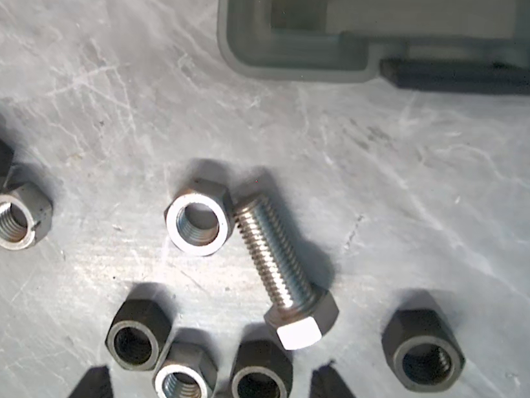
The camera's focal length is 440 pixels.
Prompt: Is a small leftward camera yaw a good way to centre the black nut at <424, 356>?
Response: no

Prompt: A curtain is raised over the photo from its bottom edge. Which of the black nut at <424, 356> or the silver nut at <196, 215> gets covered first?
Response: the black nut

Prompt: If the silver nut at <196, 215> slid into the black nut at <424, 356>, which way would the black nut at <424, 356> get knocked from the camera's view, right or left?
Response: right

